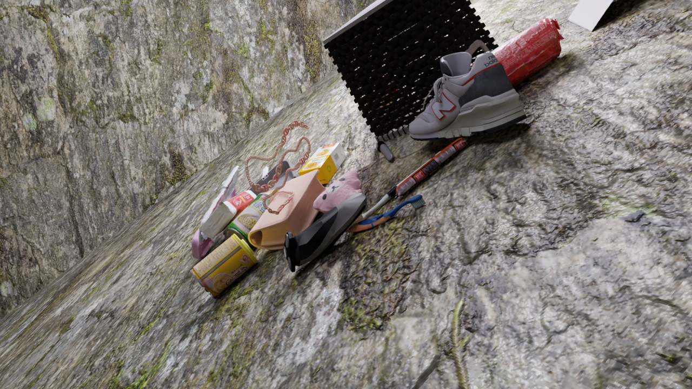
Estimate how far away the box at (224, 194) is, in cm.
116.1
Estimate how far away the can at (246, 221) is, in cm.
101.4
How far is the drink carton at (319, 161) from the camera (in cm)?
111.3
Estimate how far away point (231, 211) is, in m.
1.08
